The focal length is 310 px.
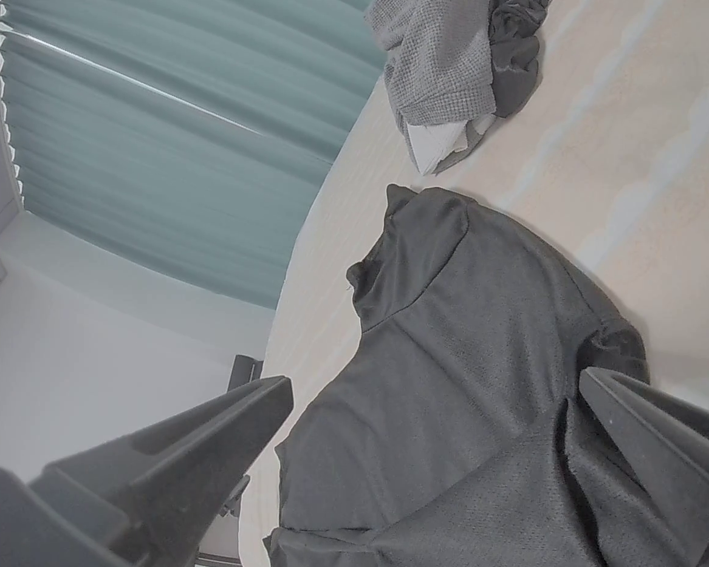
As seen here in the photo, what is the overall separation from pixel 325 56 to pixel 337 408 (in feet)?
4.75

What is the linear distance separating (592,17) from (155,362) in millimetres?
2838

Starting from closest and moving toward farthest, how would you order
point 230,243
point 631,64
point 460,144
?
point 631,64 → point 460,144 → point 230,243

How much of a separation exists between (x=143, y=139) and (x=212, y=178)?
481 mm

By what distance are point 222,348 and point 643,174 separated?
279.0 centimetres

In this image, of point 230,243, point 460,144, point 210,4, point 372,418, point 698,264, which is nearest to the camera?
point 698,264

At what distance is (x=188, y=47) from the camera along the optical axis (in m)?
1.21

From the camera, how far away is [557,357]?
12.0 cm

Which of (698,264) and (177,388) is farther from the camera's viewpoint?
(177,388)

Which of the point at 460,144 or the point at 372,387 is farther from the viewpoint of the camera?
the point at 372,387

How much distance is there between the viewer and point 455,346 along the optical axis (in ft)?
0.63

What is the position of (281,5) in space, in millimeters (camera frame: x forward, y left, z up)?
(1056, 389, 1168)

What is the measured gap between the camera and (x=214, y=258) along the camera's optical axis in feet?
7.65

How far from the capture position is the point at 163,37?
1.17 metres

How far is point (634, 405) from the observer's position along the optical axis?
5.6 cm

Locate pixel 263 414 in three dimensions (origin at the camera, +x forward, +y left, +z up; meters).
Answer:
(0.093, 0.027, -0.039)

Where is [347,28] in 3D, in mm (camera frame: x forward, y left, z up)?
(1115, 84, 1098)

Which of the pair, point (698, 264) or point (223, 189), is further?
point (223, 189)

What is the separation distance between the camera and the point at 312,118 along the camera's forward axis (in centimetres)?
146.4

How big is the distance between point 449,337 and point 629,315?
117mm

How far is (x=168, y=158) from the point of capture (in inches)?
66.54

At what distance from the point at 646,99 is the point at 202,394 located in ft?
9.05

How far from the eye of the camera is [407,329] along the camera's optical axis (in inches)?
10.00
